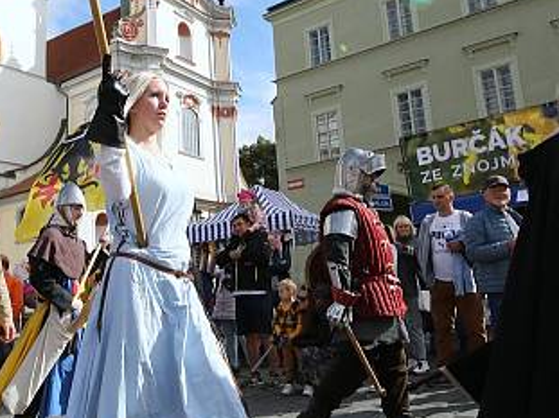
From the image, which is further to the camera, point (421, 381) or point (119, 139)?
point (421, 381)

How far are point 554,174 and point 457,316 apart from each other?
19.2ft

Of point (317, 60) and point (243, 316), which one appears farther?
point (317, 60)

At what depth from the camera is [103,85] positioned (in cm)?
268

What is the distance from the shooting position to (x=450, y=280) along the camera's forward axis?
8228 millimetres

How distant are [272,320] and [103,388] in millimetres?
6834

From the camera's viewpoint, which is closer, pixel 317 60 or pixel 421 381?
pixel 421 381

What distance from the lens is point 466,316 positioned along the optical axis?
8.29m

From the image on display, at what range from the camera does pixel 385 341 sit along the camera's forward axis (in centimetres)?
471

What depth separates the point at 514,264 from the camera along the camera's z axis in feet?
10.1

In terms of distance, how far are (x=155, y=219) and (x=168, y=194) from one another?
0.39 feet

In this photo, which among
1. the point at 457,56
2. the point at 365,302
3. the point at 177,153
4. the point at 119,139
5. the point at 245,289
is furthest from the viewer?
the point at 177,153

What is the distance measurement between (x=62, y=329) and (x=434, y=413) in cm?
327

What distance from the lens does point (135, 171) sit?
2813 mm

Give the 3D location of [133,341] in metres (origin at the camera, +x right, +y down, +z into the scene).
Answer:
(-0.57, 0.52, 2.64)

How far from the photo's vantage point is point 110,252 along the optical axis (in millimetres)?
2805

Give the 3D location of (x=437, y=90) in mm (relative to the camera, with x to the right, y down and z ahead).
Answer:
(5060, -3990, 24034)

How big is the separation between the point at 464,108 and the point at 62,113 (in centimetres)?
2643

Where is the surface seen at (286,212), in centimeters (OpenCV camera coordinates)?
(7, 6, 1594)

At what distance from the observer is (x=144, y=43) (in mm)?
35854

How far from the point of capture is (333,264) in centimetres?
454

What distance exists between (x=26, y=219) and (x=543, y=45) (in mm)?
17638

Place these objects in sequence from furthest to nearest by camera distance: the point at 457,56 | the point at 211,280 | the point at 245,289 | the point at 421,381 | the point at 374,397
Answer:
the point at 457,56
the point at 211,280
the point at 245,289
the point at 374,397
the point at 421,381
